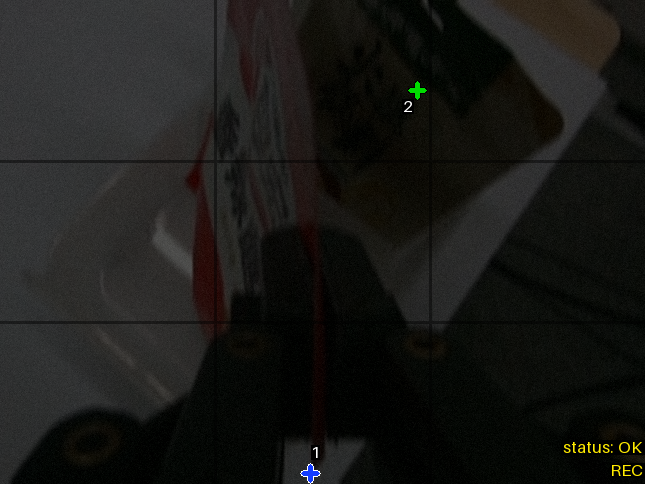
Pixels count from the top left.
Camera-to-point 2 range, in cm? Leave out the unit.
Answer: 20.6
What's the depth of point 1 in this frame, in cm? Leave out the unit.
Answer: 25.4
